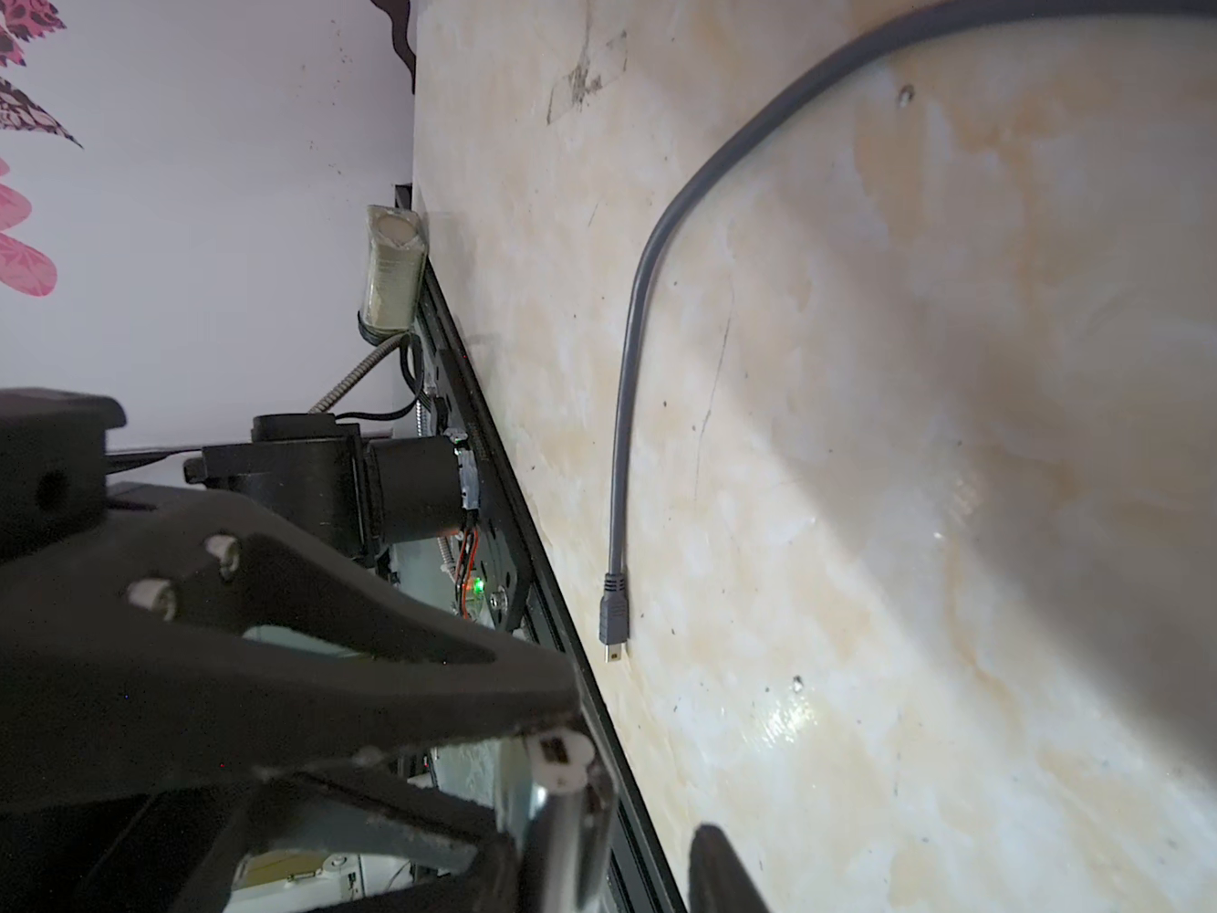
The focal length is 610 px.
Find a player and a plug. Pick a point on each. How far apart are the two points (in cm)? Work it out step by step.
Player: pixel (555, 874), depth ≈ 8.9 cm
Plug: pixel (615, 628), depth ≈ 24.4 cm
Gap across the image ≈ 1.4 cm
Depth gap = 24.4 - 8.9 = 15.5 cm
Total distance = sqrt(gap across the image^2 + depth gap^2) = sqrt(1.4^2 + 15.5^2) = 15.6 cm
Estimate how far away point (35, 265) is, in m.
0.518
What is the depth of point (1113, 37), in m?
0.087
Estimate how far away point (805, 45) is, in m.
0.136
